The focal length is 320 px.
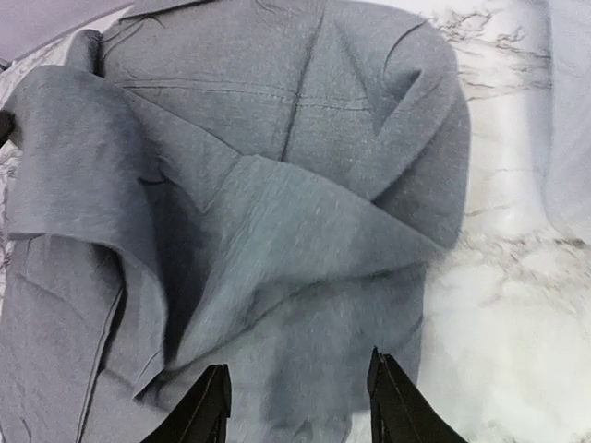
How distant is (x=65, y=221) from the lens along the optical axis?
0.134m

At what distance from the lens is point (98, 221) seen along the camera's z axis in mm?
138

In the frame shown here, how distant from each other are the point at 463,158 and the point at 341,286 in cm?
8.5

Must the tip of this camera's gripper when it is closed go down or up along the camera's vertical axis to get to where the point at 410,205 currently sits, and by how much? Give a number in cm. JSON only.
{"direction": "up", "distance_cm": 5.8}

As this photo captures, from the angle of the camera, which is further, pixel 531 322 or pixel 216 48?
pixel 216 48

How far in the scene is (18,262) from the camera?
0.238m

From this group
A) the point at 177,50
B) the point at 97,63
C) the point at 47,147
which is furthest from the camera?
the point at 97,63

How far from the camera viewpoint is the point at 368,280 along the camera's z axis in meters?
0.148

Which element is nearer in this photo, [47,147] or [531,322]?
[531,322]

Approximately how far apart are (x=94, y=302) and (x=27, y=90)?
161mm

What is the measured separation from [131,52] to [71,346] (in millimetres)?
249

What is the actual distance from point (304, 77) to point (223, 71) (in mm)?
56

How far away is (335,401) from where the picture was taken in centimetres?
14.0

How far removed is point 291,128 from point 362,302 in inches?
4.16

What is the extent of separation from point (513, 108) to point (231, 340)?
0.207 meters

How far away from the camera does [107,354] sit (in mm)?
182

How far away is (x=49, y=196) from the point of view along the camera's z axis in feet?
0.450

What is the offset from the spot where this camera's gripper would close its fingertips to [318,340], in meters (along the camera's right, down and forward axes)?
(0.014, 0.007, 0.054)

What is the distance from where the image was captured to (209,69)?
200mm

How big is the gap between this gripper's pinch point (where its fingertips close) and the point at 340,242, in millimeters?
60

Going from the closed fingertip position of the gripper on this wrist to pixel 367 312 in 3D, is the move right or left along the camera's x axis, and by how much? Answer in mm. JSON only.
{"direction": "right", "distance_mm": 37}

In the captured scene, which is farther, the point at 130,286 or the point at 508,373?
the point at 130,286

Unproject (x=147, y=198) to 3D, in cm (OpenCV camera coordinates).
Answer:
(-7.8, -1.1, 16.5)

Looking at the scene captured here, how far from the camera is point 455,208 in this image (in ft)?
0.441

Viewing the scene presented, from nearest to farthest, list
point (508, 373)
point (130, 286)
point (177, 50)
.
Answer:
point (508, 373) < point (130, 286) < point (177, 50)

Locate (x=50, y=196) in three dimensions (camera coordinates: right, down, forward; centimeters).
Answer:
(-12.7, -1.2, 13.7)

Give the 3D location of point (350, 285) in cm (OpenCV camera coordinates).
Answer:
(3.0, 3.2, 14.9)
